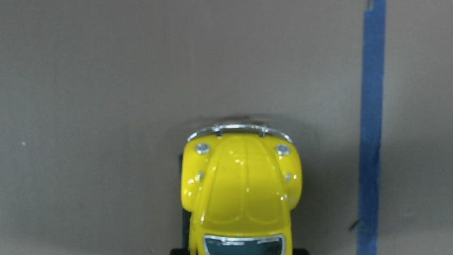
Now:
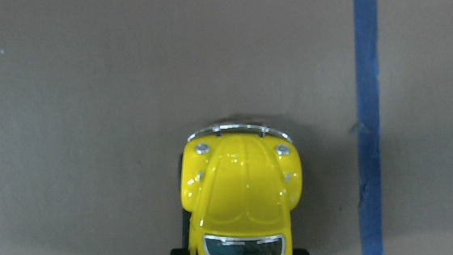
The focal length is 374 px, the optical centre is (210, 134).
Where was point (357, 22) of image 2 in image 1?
[365, 130]
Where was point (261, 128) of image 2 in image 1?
moved
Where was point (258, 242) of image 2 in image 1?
moved
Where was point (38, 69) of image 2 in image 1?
[57, 161]
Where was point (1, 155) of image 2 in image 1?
[15, 241]
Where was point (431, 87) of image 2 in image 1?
[429, 192]
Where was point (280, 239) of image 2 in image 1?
moved
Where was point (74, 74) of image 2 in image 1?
[92, 167]
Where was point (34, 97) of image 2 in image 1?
[51, 188]
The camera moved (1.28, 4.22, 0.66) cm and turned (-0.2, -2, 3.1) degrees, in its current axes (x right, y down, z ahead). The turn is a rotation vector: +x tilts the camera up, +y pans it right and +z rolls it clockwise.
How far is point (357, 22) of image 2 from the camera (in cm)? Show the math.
In image 1: (365, 130)
Lens distortion: small
Corrected for the turn = (365, 130) rotated by (0.2, 2, -3.1) degrees = (380, 120)
Shift in y = 120 - 22 = 98 px
Pixels from centre = 120 - 134 = -14 px
Depth = (focal length × move down - pixels from centre × move ahead) / shift = (374 × 4.22 - (-14) × 0.66) / 98 = (1578.28 - (-9.24)) / 98 = 1587.52 / 98 = 16.2 cm
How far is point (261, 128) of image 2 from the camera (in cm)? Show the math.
In image 1: it moved, so can't triangulate
Depth by eye ≈ 16.1 cm
